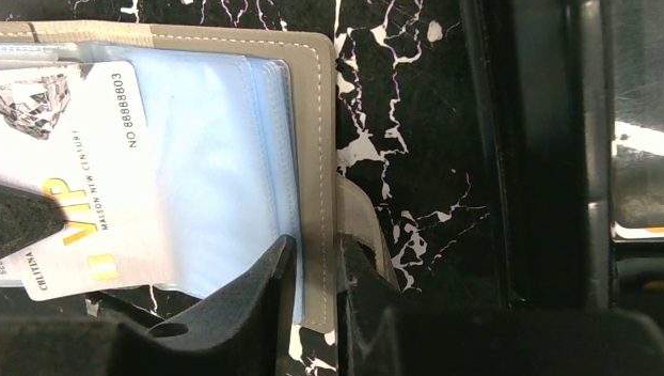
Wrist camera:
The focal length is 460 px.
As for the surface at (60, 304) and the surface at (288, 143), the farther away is the surface at (60, 304).
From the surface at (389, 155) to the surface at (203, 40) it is six centimetres.
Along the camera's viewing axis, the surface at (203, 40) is fourteen centimetres out.
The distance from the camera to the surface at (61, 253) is seventeen centimetres.
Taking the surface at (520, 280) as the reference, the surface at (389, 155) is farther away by four centimetres.
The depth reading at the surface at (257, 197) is fourteen centimetres.
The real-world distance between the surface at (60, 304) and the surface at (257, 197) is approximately sixteen centimetres.
